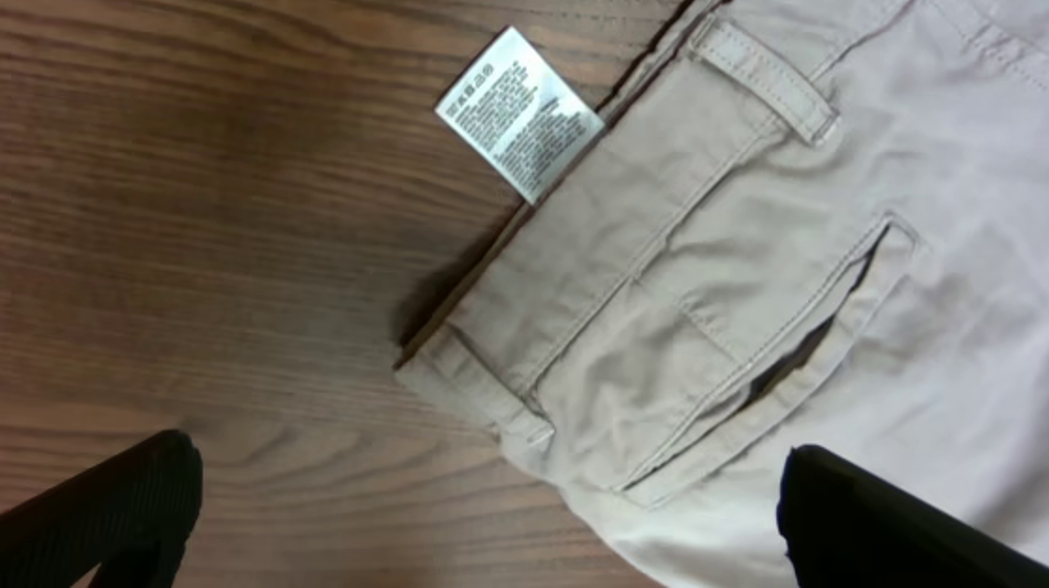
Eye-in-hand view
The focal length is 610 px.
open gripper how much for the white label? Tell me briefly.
Probably around 4.7 centimetres.
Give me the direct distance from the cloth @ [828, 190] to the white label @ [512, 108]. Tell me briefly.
Somewhere around 11.9 centimetres.
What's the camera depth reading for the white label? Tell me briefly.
Close to 20.3 centimetres.
